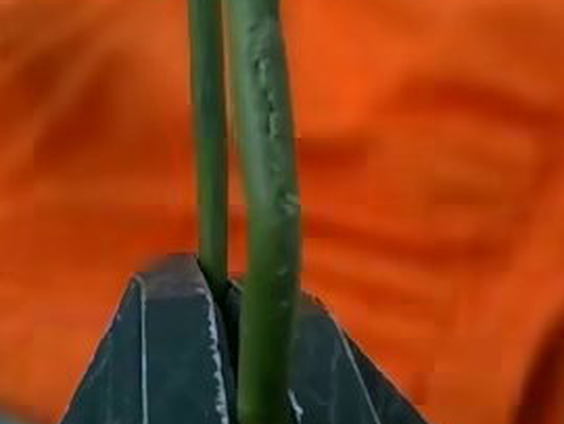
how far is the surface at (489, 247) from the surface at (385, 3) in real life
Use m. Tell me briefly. Straight line: 0.096 m.
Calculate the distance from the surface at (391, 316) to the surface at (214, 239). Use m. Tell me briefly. It comes to 0.130 m.
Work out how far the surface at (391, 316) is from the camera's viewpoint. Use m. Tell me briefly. It's about 0.209 m away.
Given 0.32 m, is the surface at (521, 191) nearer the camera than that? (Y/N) Y
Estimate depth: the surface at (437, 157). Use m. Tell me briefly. Around 0.233 m.
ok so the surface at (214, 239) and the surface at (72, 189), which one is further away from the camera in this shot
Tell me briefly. It would be the surface at (72, 189).
